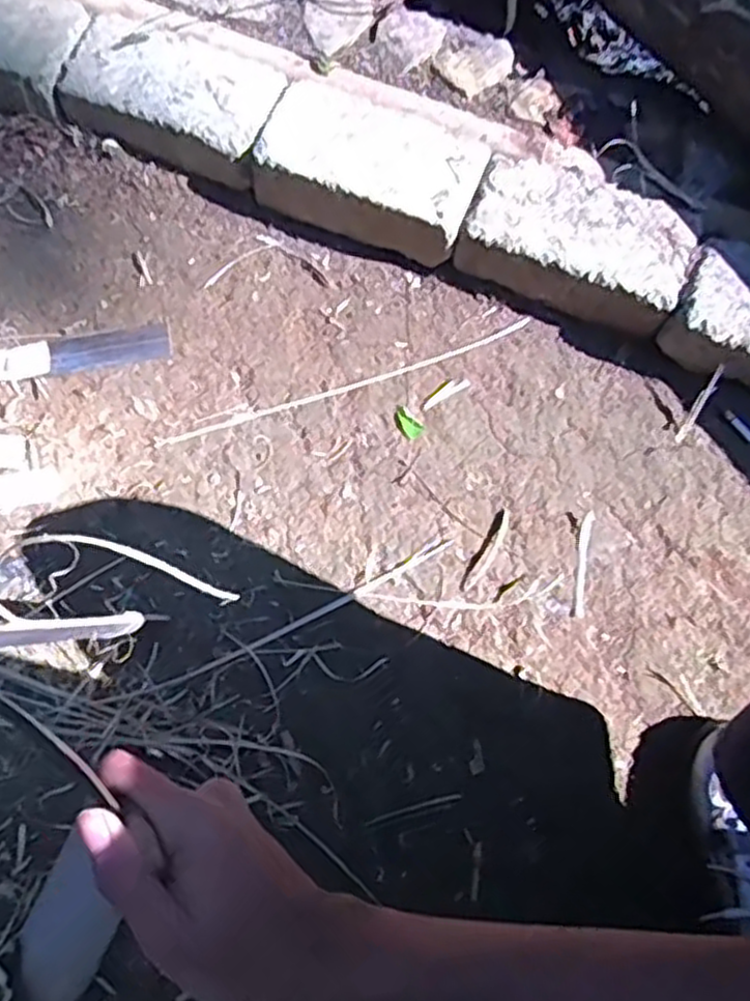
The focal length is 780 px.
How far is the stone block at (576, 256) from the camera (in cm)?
76.2
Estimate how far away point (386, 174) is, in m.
0.736
